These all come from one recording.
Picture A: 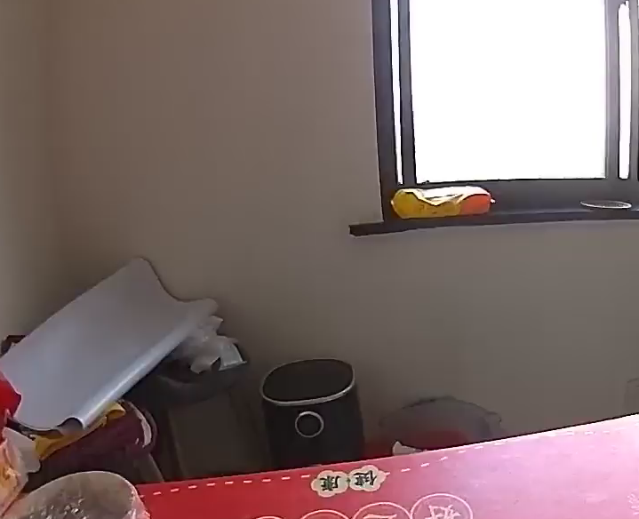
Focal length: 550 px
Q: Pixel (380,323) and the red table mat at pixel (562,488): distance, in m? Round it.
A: 0.9 metres
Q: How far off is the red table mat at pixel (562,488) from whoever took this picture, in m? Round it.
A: 0.6 metres
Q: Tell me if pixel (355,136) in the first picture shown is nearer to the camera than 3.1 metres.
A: yes
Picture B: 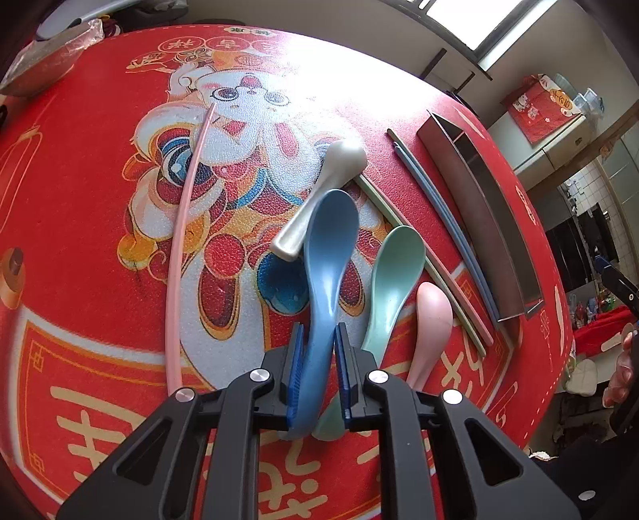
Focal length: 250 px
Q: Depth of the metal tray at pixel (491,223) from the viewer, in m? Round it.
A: 0.2 metres
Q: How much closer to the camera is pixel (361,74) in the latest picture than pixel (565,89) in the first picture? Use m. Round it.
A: 1.1 metres
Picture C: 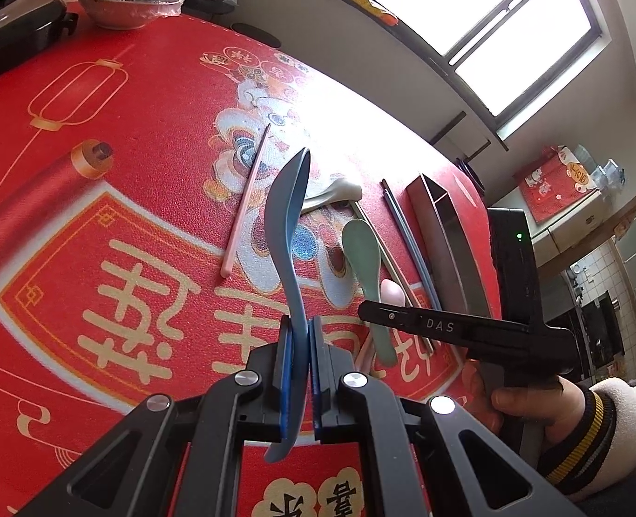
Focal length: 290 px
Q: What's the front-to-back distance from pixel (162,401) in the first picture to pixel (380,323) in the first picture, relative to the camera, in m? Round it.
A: 0.3 metres
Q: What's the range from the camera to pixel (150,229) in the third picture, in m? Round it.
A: 0.2 metres
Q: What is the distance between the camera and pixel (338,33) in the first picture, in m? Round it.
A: 1.3 metres
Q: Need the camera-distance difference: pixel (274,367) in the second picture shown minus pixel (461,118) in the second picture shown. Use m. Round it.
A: -0.4 metres
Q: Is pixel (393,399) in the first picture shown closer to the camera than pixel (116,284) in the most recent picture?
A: no
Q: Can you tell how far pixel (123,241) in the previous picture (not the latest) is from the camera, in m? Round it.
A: 0.1 metres
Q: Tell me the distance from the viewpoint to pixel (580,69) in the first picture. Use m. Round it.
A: 1.4 metres
